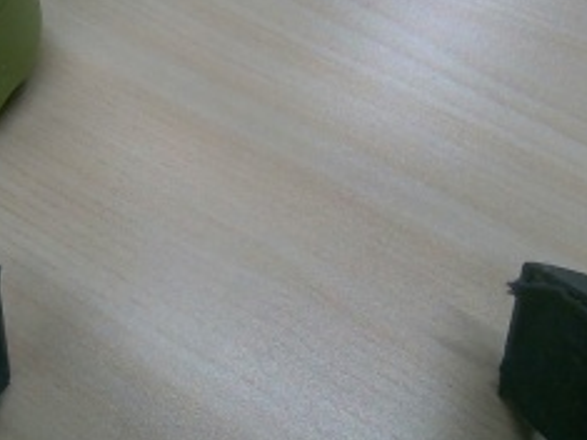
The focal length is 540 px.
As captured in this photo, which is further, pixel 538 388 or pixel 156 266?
pixel 156 266

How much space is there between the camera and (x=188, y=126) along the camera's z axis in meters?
0.126

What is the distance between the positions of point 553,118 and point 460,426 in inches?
3.12

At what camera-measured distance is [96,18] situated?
0.139 metres

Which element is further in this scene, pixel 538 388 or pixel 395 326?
pixel 395 326

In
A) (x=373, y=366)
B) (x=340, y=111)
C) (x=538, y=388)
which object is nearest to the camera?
(x=538, y=388)

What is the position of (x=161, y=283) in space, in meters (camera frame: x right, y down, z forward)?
(-0.027, 0.013, 0.106)

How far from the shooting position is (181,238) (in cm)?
11.1

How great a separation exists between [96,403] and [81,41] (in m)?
0.092

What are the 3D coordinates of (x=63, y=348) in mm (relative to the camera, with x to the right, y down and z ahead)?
(-43, 24, 96)

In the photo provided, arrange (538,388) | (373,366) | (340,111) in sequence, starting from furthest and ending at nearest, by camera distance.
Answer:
(340,111), (373,366), (538,388)

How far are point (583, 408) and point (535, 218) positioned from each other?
5.8 cm

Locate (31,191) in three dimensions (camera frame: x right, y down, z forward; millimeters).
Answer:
(-57, -6, 111)

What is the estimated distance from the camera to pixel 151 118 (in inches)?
4.94

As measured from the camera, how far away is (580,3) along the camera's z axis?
16.4cm

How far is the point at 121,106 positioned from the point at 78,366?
6.3 cm

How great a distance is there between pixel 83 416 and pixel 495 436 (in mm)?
74

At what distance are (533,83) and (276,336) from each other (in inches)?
3.68

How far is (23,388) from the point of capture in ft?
0.299

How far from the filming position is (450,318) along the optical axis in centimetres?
11.2

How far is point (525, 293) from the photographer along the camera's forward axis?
84 millimetres

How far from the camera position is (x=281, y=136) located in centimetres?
12.8

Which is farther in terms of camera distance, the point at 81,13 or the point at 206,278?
the point at 81,13
